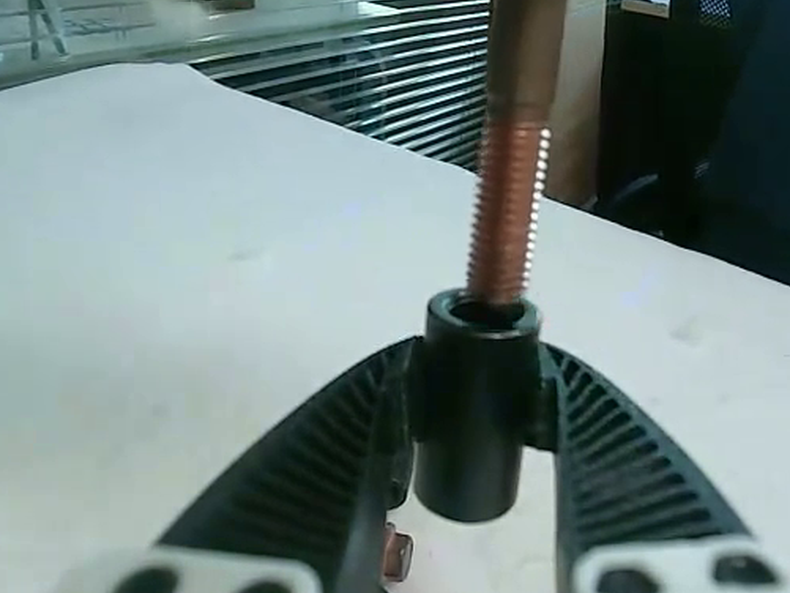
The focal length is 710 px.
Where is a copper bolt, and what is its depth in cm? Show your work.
Location: (398, 548)
Edge pixels: (395, 581), (399, 533)
Size in the image = √((399 - 395)² + (581 - 533)²) = 48 px
Real size ≈ 1.6 cm
Depth = focal length × real size / size in the image = 710 × 1.6 / 48 = 23.7 cm
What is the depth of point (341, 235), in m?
0.449
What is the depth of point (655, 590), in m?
0.075
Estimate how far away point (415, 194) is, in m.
0.514
